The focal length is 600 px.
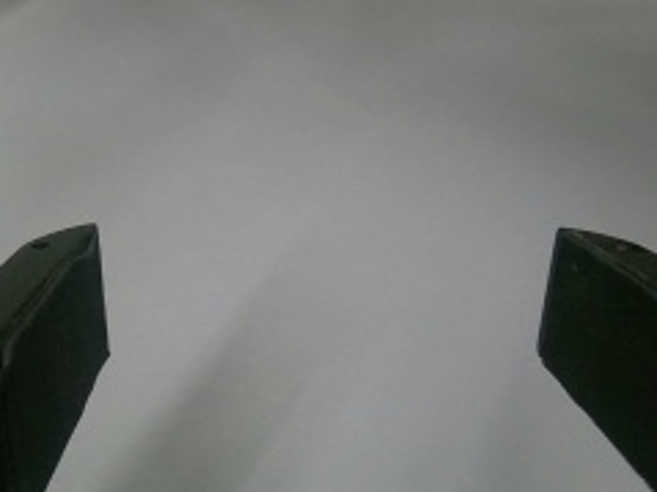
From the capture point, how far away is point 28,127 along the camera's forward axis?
0.590 feet

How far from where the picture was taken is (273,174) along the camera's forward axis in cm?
19.5

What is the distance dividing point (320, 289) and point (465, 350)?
4.6 cm

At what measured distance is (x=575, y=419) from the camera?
17.5cm

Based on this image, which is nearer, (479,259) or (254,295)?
(254,295)

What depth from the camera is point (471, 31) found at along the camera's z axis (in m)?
0.264

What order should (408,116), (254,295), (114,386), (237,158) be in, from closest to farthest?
1. (114,386)
2. (254,295)
3. (237,158)
4. (408,116)

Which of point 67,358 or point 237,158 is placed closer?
point 67,358

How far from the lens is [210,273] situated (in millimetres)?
169

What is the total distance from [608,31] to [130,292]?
0.819ft

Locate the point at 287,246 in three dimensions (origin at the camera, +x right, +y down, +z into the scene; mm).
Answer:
(-13, 0, 181)

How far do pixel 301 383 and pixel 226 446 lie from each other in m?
0.026

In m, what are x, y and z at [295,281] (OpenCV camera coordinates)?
(-0.010, 0.011, 0.175)

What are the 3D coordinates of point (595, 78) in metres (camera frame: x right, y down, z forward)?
(0.112, -0.071, 0.267)

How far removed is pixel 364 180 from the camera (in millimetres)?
204

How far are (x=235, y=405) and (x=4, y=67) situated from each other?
0.452ft

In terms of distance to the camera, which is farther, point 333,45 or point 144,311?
point 333,45

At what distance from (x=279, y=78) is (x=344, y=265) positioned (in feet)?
0.265

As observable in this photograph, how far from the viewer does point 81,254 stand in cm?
8.7

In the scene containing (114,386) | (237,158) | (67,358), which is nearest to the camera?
(67,358)

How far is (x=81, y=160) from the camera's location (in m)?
0.178

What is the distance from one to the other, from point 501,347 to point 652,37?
0.196m

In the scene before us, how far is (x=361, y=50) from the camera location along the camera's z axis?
24.0 centimetres
